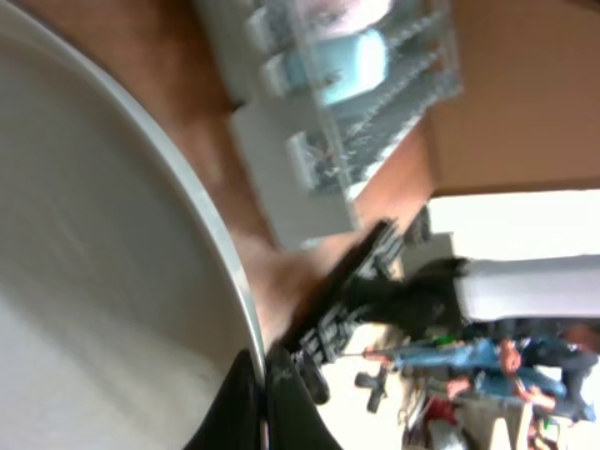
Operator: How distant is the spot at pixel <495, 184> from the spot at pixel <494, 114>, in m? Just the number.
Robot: 0.153
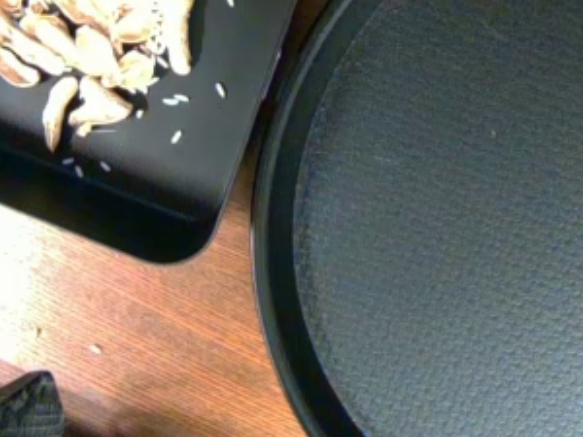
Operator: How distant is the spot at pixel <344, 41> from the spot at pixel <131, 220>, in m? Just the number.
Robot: 0.130
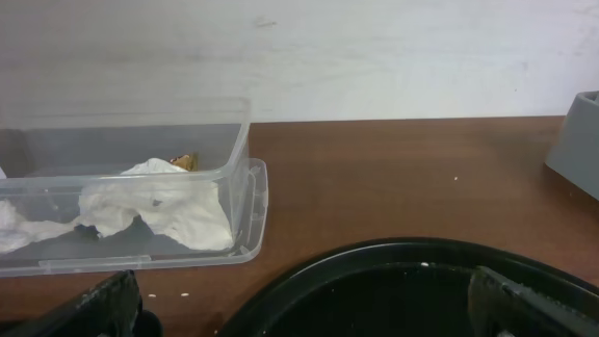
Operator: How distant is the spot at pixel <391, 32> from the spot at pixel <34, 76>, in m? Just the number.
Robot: 0.606
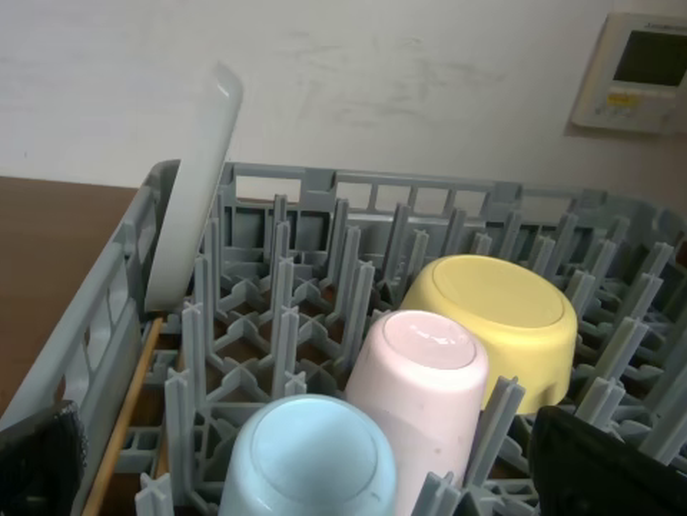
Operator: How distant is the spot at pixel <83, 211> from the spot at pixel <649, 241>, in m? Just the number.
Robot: 0.615
